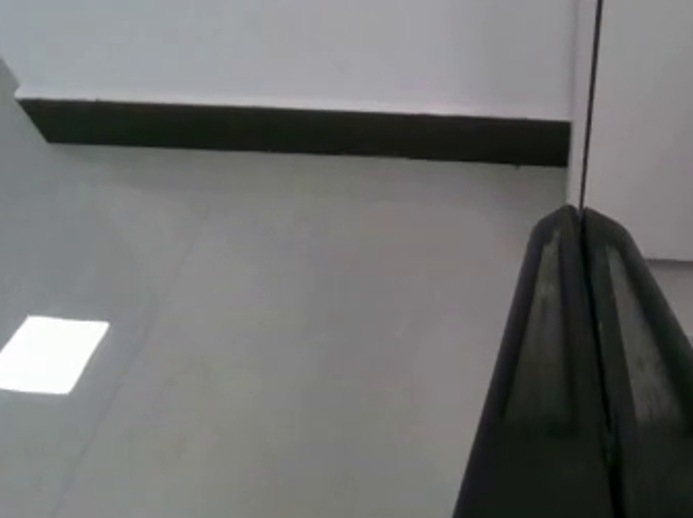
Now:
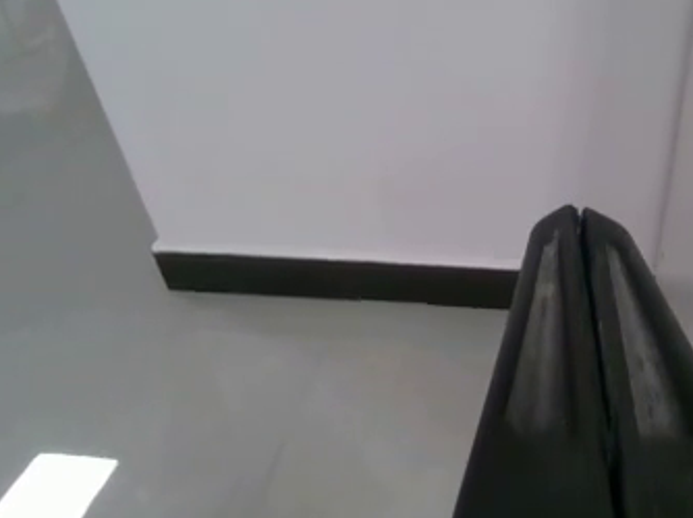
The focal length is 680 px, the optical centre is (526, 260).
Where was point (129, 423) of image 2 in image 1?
out of view
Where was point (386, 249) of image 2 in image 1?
[274, 93]
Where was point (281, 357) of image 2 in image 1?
[163, 214]
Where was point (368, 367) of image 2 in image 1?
[257, 224]
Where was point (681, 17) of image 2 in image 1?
out of view
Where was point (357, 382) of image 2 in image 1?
[244, 239]
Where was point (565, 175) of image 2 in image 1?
out of view
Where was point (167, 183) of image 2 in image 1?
[8, 16]
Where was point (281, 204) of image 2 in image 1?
[144, 40]
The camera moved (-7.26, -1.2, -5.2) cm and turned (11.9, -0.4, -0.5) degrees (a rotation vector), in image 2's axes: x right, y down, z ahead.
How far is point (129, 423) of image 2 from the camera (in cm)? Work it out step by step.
Same point in image 1: out of view, so can't triangulate
Estimated depth ≈ 52.9 cm
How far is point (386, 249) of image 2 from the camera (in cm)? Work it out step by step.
Same point in image 1: (274, 93)
Lens distortion: small
Without the rotation = (274, 93) rotated by (-11.9, 0.4, 0.5) degrees = (287, 236)
Shift in x = 287 - 386 = -99 px
Pixels from centre = 287 - 526 = -239 px
Depth = (focal length · move right - pixels from centre · move ahead) / shift = (680 · (-7.26) - (-239) · (-5.2)) / (-99) = (-4936.8 - 1242.8) / (-99) = -6179.6 / (-99) = 62.4 cm
